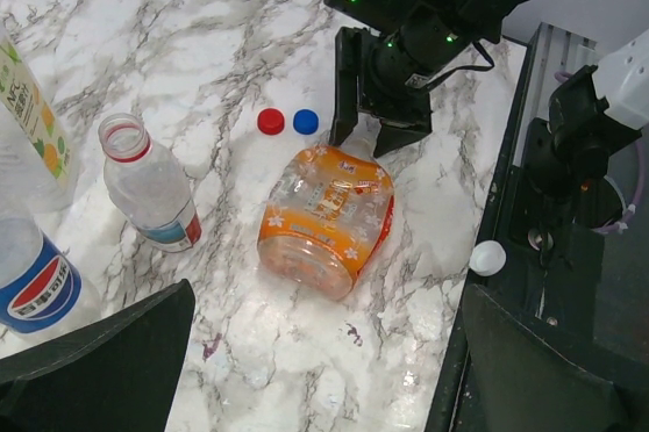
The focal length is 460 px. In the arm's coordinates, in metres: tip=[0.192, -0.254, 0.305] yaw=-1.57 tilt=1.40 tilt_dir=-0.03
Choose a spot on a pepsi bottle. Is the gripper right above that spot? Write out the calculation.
Pepsi bottle: pixel (27, 287)
Where the gripper would land: (294, 422)
Error right in the picture ≈ -0.181 m
Error up in the picture ≈ 0.061 m
Picture right, in the arm's axes = (cos(yaw), sin(yaw)) = (cos(-1.57), sin(-1.57)) = (0.001, -1.000)
Picture up, in the arm's axes = (-sin(yaw), cos(yaw)) = (1.000, 0.001)
Move = error right × picture right + error up × picture up = -0.181 × (0.001, -1.000) + 0.061 × (1.000, 0.001) = (0.061, 0.181) m
Goal = tip + move = (0.192, -0.254) + (0.061, 0.181) = (0.253, -0.073) m
Distance to move = √(0.061² + 0.181²) = 0.191 m
Lined up (within 0.02 m)? 0.191 ≥ 0.02, so no
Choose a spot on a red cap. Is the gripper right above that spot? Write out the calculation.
Red cap: pixel (270, 121)
Where the gripper would land: (294, 422)
Error right in the picture ≈ -0.047 m
Error up in the picture ≈ 0.328 m
Picture right, in the arm's axes = (cos(yaw), sin(yaw)) = (cos(-1.57), sin(-1.57)) = (0.001, -1.000)
Picture up, in the arm's axes = (-sin(yaw), cos(yaw)) = (1.000, 0.001)
Move = error right × picture right + error up × picture up = -0.047 × (0.001, -1.000) + 0.328 × (1.000, 0.001) = (0.328, 0.047) m
Goal = tip + move = (0.192, -0.254) + (0.328, 0.047) = (0.520, -0.207) m
Distance to move = √(0.328² + 0.047²) = 0.331 m
Lined up (within 0.02 m)? 0.331 ≥ 0.02, so no
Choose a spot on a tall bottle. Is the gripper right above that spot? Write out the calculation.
Tall bottle: pixel (147, 180)
Where the gripper would land: (294, 422)
Error right in the picture ≈ -0.122 m
Error up in the picture ≈ 0.147 m
Picture right, in the arm's axes = (cos(yaw), sin(yaw)) = (cos(-1.57), sin(-1.57)) = (0.001, -1.000)
Picture up, in the arm's axes = (-sin(yaw), cos(yaw)) = (1.000, 0.001)
Move = error right × picture right + error up × picture up = -0.122 × (0.001, -1.000) + 0.147 × (1.000, 0.001) = (0.147, 0.122) m
Goal = tip + move = (0.192, -0.254) + (0.147, 0.122) = (0.339, -0.132) m
Distance to move = √(0.147² + 0.122²) = 0.191 m
Lined up (within 0.02 m)? 0.191 ≥ 0.02, so no
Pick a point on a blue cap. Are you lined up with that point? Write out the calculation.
Blue cap: pixel (306, 119)
Where the gripper would land: (294, 422)
Error right in the picture ≈ -0.006 m (as if seen from straight overhead; perspective puts the point's pixel right of the landing spot)
Error up in the picture ≈ 0.336 m
Picture right, in the arm's axes = (cos(yaw), sin(yaw)) = (cos(-1.57), sin(-1.57)) = (0.001, -1.000)
Picture up, in the arm's axes = (-sin(yaw), cos(yaw)) = (1.000, 0.001)
Move = error right × picture right + error up × picture up = -0.006 × (0.001, -1.000) + 0.336 × (1.000, 0.001) = (0.336, 0.006) m
Goal = tip + move = (0.192, -0.254) + (0.336, 0.006) = (0.528, -0.248) m
Distance to move = √(0.336² + 0.006²) = 0.336 m
Lined up (within 0.02 m)? 0.336 ≥ 0.02, so no
